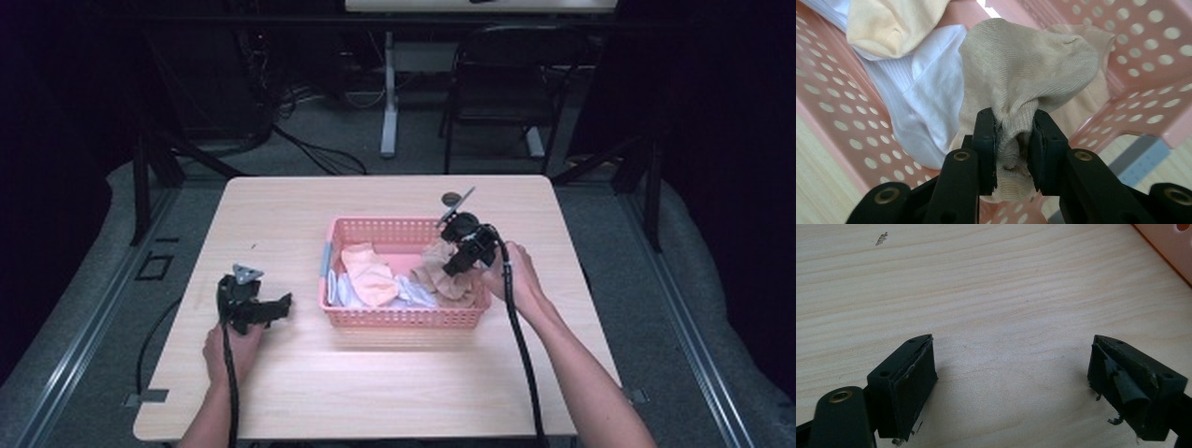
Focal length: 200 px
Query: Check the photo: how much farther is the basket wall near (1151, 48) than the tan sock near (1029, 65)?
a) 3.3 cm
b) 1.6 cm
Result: a
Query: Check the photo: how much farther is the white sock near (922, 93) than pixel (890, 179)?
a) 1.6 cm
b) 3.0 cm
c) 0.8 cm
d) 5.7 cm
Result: b
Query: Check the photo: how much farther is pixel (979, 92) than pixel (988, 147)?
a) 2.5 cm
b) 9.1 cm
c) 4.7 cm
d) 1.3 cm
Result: c
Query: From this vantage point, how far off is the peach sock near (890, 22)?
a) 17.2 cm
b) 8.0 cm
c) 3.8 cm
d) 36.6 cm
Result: a
